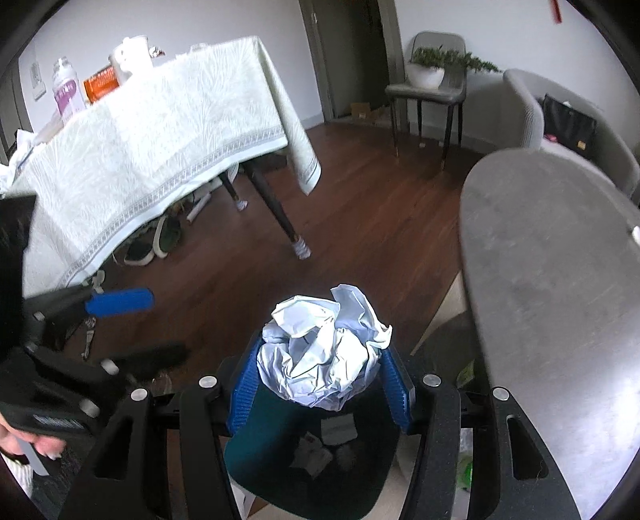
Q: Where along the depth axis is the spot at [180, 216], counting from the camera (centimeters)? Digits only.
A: 129.9
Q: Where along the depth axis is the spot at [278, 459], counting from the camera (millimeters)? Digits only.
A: 388
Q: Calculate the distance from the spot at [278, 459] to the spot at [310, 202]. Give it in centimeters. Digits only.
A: 100.2
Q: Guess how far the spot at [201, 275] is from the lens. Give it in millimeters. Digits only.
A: 915
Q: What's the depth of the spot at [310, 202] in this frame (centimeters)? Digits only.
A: 110.6
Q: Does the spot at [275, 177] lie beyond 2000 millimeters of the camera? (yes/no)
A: No
